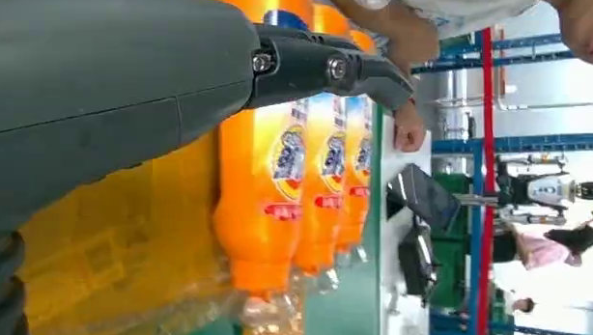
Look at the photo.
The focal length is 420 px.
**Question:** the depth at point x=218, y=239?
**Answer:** 14.2 in

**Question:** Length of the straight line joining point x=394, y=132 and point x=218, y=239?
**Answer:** 23.5 in

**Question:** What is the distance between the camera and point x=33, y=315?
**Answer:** 9.0 in

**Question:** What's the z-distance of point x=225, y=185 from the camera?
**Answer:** 13.2 in

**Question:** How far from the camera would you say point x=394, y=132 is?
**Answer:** 34.3 in

